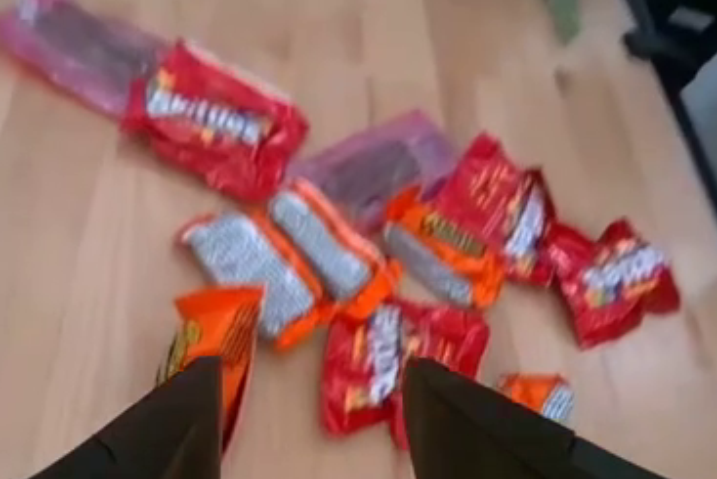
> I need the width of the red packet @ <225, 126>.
About 3.5 inches, judging by the image.
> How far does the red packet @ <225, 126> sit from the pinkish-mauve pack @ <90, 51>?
Looks like 3.3 inches.
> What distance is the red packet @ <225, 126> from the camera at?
Somewhere near 12.5 inches.
